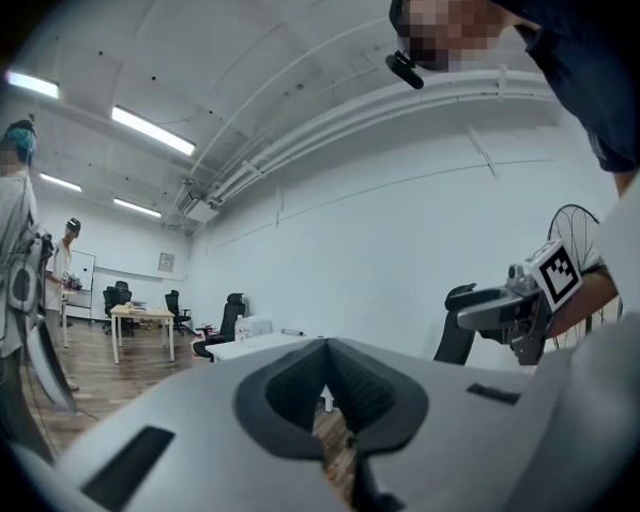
Question: Determine whether pixel <187, 354> or pixel <374, 256> is closer to the camera.
Answer: Pixel <374, 256>.

Question: which of pixel <439, 241> and pixel <278, 189> does the camera see from farther away
Answer: Pixel <278, 189>.

Question: depth of pixel <381, 116>
Give it in feet.
Answer: Approx. 4.0 feet.

Question: Distance from camera: which is greater, pixel <323, 333> or pixel <303, 148>?
Answer: Pixel <303, 148>.

Question: how far is pixel <381, 116> from pixel <439, 241> in real life
Give it in feet.
Answer: Approx. 4.3 feet.

